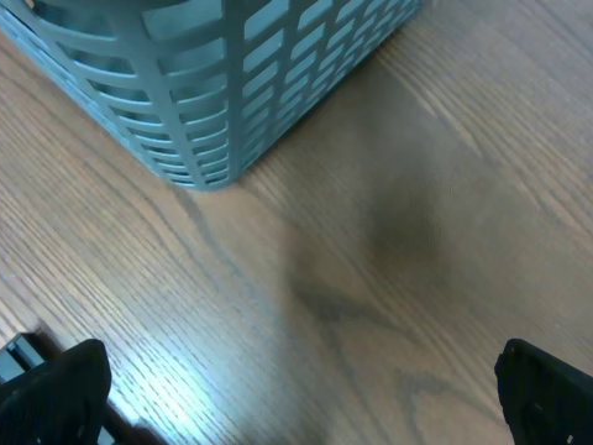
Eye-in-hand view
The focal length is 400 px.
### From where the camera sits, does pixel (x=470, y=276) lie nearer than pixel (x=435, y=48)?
Yes

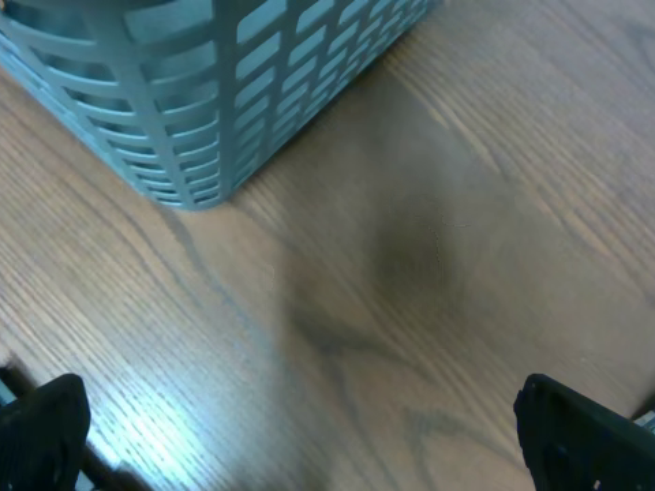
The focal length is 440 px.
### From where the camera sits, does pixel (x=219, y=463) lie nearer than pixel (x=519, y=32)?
Yes

